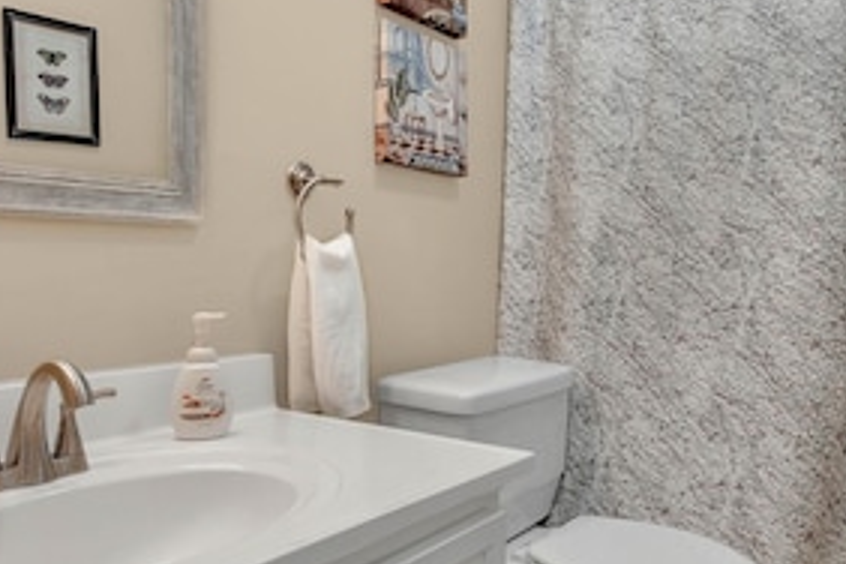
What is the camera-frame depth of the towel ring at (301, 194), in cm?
136.3
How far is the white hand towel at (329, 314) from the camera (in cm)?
129.1
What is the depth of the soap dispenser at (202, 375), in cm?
106.5
